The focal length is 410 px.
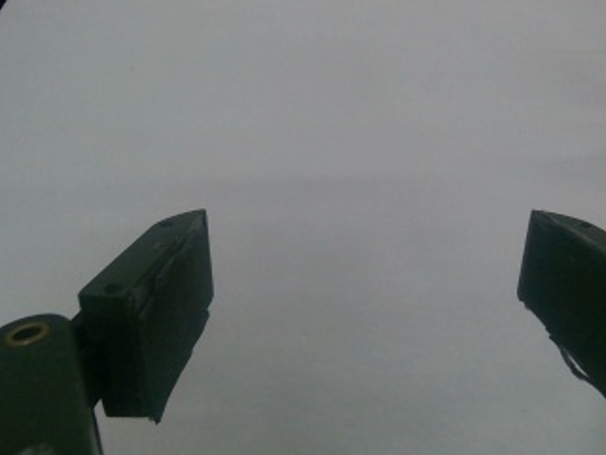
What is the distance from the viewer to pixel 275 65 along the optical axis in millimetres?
228

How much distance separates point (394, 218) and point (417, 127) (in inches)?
2.37

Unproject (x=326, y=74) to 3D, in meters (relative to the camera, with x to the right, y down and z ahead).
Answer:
(0.013, -0.084, 0.225)

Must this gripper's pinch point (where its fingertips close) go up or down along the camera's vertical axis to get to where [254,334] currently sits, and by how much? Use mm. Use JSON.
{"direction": "down", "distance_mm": 34}

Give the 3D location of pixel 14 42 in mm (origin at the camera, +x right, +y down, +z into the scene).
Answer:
(-156, -100, 230)

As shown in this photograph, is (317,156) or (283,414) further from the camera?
(317,156)

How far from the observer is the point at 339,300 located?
0.147 metres

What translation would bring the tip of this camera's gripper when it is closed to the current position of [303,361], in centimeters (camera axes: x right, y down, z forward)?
(-1.5, 4.1, 2.3)

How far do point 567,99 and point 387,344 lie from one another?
0.183 meters

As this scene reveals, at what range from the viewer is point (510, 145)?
0.648 ft

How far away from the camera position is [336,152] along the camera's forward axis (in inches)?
7.49

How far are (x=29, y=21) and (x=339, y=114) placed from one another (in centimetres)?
18.9

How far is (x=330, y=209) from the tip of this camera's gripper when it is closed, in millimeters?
61

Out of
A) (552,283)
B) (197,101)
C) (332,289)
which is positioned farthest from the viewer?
(197,101)

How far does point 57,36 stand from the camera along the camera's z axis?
235mm

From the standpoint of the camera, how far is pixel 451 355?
0.446 ft

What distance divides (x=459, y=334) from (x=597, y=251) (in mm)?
72

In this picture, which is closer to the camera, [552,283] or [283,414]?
[552,283]

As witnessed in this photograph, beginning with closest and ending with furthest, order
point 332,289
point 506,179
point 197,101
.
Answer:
point 332,289
point 506,179
point 197,101

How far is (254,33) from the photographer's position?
246 mm

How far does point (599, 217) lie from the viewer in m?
0.173

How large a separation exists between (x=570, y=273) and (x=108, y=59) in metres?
0.236

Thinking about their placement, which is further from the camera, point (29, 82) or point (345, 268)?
point (29, 82)

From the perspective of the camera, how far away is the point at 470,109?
0.213m

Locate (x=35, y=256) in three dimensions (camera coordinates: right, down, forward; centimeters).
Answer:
(-9.7, 1.1, 15.4)

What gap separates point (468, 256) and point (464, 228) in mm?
14

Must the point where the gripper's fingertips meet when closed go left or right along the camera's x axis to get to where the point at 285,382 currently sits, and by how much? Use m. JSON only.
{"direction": "left", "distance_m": 0.021}
